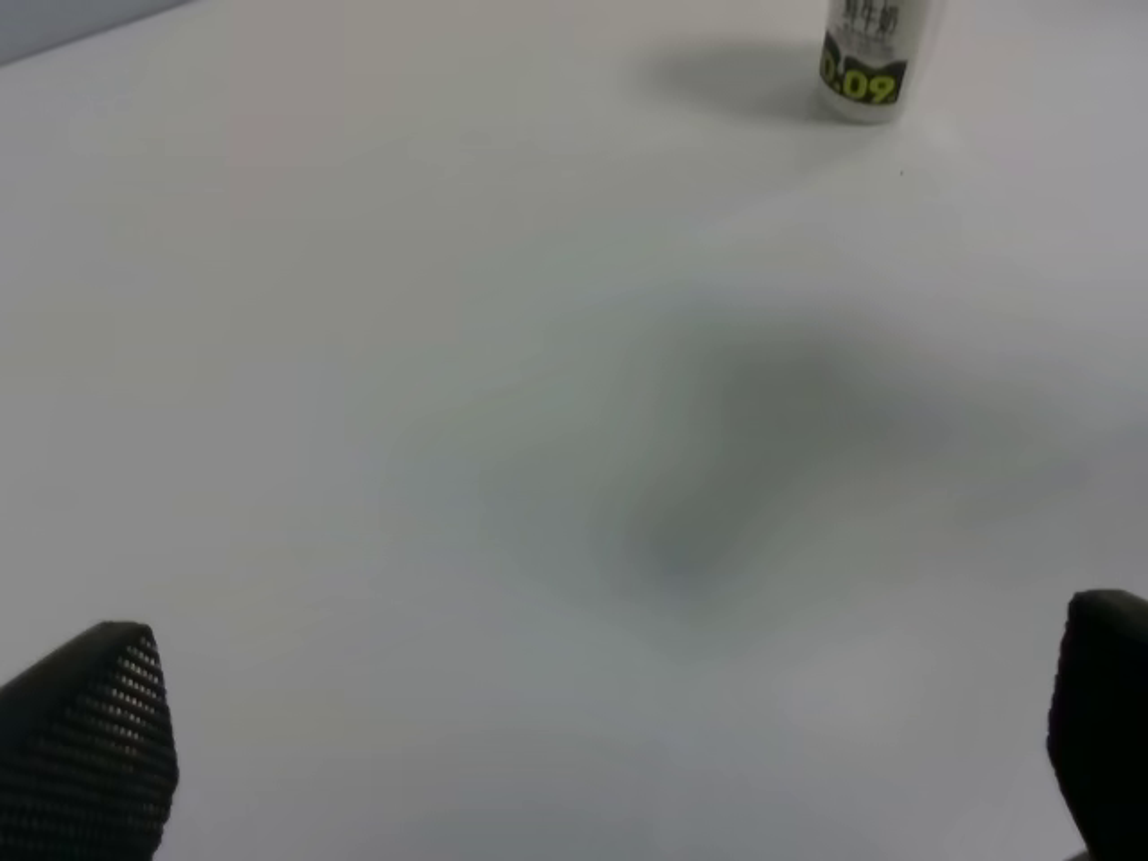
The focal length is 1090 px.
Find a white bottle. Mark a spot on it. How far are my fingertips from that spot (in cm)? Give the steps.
Where the fingertips would meet: pixel (612, 687), depth ≈ 12.0 cm
White bottle: pixel (870, 54), depth ≈ 53.5 cm
Ahead = object depth - fingertip depth = 53.5 - 12.0 = 41.5 cm
Right of the fingertips ≈ 13.8 cm
Down from the fingertips ≈ -21.1 cm
Total distance = √(ahead² + right² + down²) = √(41.5² + 13.8² + (-21.1)²) = 48.6 cm
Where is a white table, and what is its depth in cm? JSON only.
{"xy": [451, 359], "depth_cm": 50.3}
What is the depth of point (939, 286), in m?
0.516
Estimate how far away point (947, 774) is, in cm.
39.9
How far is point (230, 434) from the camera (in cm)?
48.5
